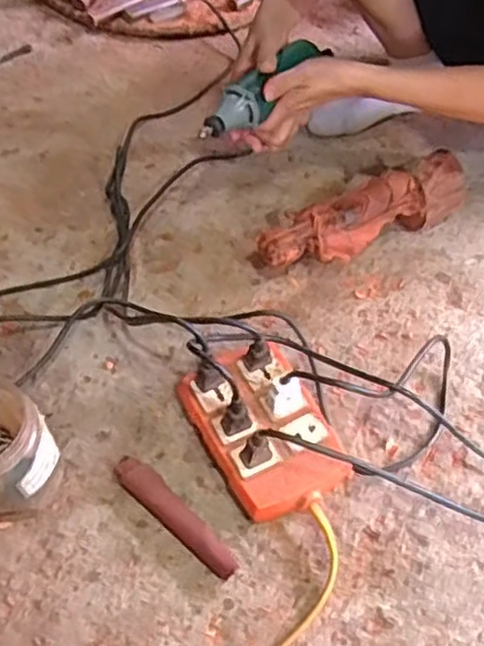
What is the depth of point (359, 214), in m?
0.799
